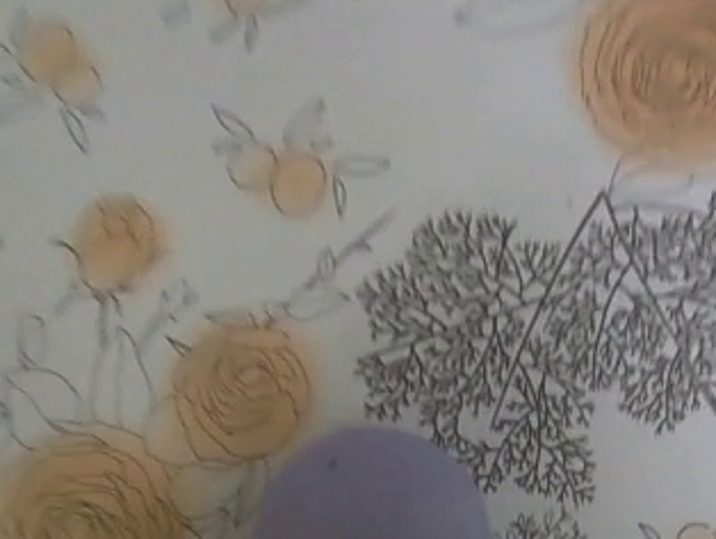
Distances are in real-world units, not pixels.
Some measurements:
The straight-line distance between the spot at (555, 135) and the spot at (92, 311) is 9.8 cm.
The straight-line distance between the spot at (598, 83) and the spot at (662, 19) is 1.8 cm.
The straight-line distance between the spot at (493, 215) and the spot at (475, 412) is 3.8 cm.
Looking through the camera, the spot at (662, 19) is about 18.1 cm away.
